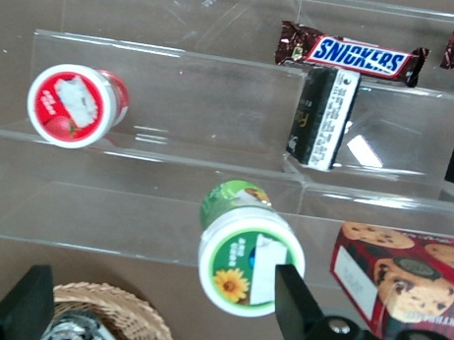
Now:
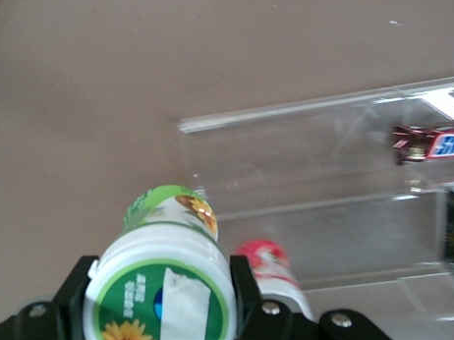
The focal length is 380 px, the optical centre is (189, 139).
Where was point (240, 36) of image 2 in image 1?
out of view
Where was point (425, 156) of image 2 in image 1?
[305, 57]
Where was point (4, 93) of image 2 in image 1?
out of view
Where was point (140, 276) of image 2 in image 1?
moved
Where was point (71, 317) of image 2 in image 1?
on the gripper
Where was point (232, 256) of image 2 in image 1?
on the gripper
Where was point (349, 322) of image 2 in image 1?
on the gripper
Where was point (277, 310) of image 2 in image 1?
on the gripper
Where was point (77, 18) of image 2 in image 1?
out of view
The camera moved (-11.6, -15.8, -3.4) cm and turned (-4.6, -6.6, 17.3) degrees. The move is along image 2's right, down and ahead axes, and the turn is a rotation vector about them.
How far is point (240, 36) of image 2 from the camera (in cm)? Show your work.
Match in image 1: out of view, so can't triangulate
Depth ≈ 40.0 cm
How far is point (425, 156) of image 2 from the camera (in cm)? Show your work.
Match in image 1: (305, 57)
Lens distortion: small
Corrected for the turn = (305, 57) rotated by (4.6, 6.6, -17.3) degrees = (321, -19)
Parallax in y = -19 - 156 = -175 px
Pixels from centre = -19 - 139 = -158 px
Depth = (focal length × move down - pixels from centre × move ahead) / parallax = (380 × (-15.8) - (-158) × (-3.4)) / (-175) = (-6004 - 537.2) / (-175) = -6541.2 / (-175) = 37.4 cm
